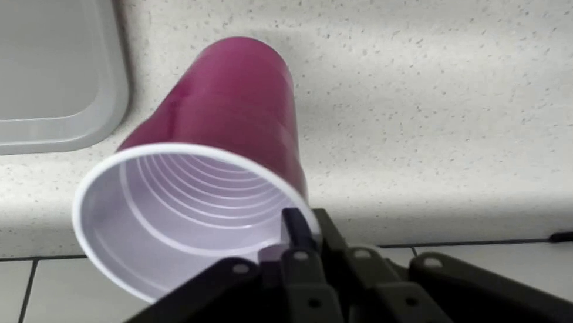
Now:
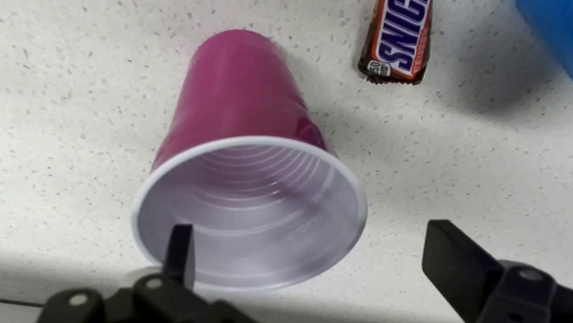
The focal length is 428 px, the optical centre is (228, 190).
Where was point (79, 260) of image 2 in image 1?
hidden
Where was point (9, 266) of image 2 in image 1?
hidden
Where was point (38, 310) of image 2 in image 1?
hidden
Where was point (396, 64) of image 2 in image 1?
out of view
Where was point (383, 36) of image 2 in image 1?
out of view
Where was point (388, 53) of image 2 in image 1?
out of view
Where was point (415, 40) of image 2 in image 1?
out of view
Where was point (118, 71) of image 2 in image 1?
out of view
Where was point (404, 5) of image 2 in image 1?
out of view
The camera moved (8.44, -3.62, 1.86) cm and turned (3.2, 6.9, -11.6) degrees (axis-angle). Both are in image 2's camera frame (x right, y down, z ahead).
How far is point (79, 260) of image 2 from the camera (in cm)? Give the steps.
In image 1: hidden, so can't triangulate
Depth ≈ 37.5 cm
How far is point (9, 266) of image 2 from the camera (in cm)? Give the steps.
In image 1: hidden, so can't triangulate
Depth ≈ 37.7 cm
